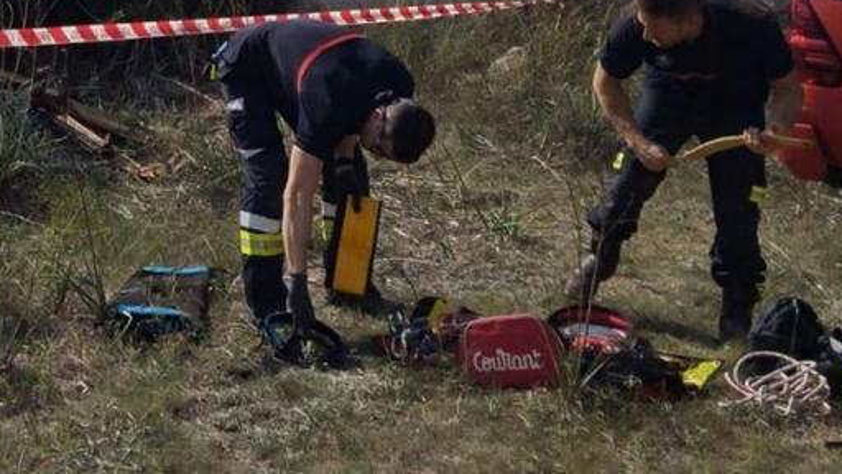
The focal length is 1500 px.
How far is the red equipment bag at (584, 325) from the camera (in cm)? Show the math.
Edges: (548, 324), (631, 324)
Real size: about 28.5 cm
Size in the image = 631 - 548 = 83 px
Depth = focal length * real size / size in the image = 1500 * 28.5 / 83 = 515.1 cm
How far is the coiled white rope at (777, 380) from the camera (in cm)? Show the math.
Edges: (722, 375), (830, 394)
Real size: about 35.1 cm
Size in the image = sqrt((830 - 722)^2 + (394 - 375)^2) = 110 px
Depth = focal length * real size / size in the image = 1500 * 35.1 / 110 = 478.6 cm
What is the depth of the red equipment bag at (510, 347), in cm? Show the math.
Edges: (458, 351), (561, 351)
Real size: about 33.3 cm
Size in the image = 561 - 458 = 103 px
Depth = focal length * real size / size in the image = 1500 * 33.3 / 103 = 485.0 cm
